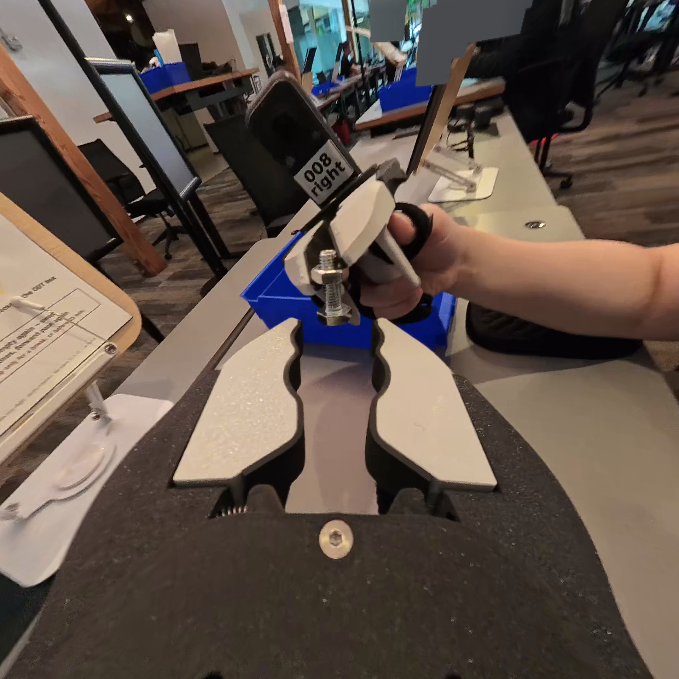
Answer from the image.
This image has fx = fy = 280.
From the camera's point of view, which is nearer: the silver bolt @ (329, 301) or the grey table @ (569, 422)? Answer: the silver bolt
distance from camera to the instruction board @ (44, 330)? No need to be exact. Say it as you would aloud. Answer: twelve inches
How far does the blue bin @ (279, 305) lie from the point of view of this shot? No need to be exact. Say it as you would aloud. Answer: sixteen inches
What's nearer the camera in this picture, the hex nut @ (328, 273) or the spot at pixel (102, 588)? Answer: the spot at pixel (102, 588)
From this vantage point, how far off is the spot at pixel (36, 141)? No need to be exact. Say it as you would aloud. Answer: twenty-six inches
Does the spot at pixel (295, 383) fall at a range of less than 8.8 inches from the camera? (Y/N) Answer: Y
Let me check the distance from the spot at pixel (600, 161) to the blue bin @ (279, 305). No need to be exact. Say it as you would aloud. Answer: one hundred twenty-one inches
Looking at this photo, is the spot at pixel (163, 258) farther from the camera than the spot at pixel (600, 161)? (Y/N) Answer: Y
